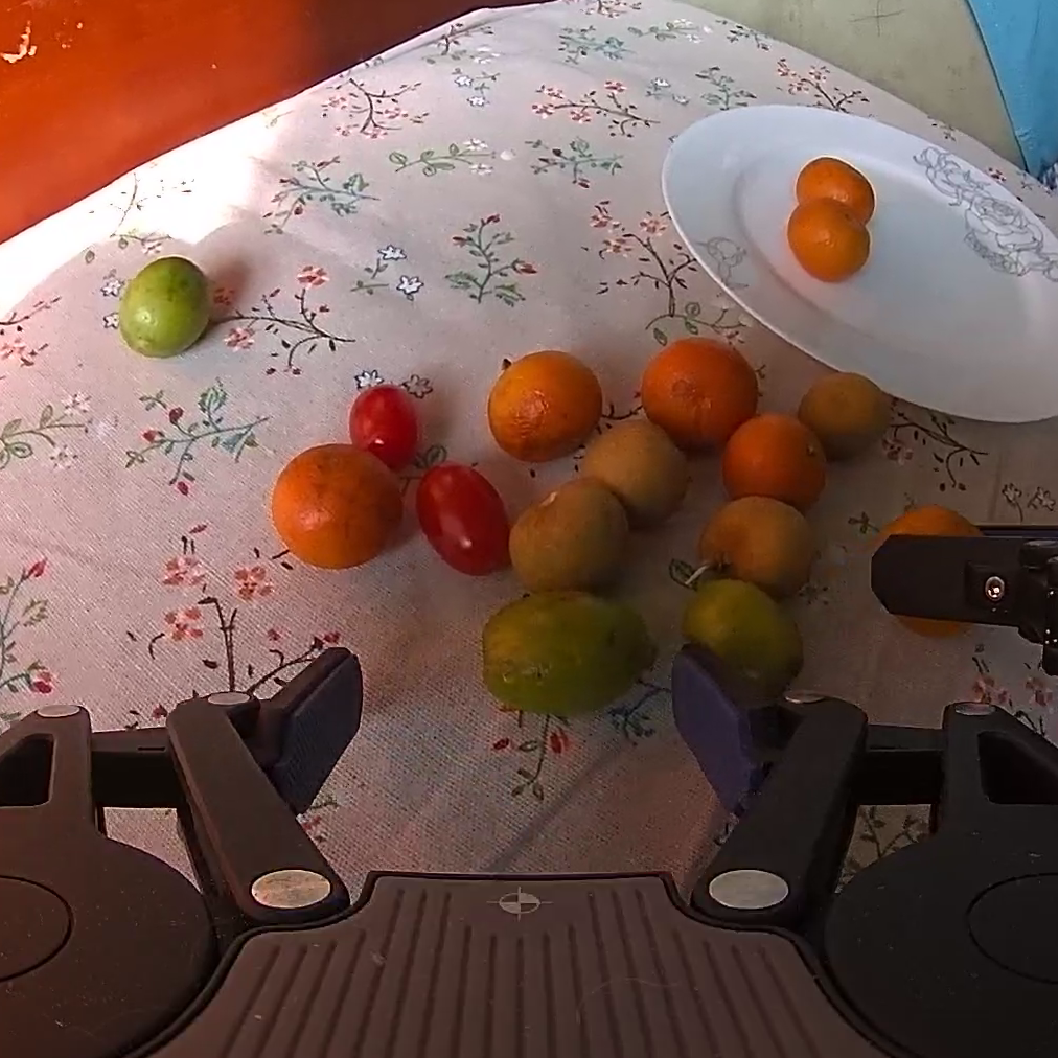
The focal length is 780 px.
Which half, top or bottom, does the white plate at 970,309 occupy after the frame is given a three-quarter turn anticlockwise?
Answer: bottom
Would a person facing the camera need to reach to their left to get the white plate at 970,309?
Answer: yes
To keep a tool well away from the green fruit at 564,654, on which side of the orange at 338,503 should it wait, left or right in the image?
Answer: left
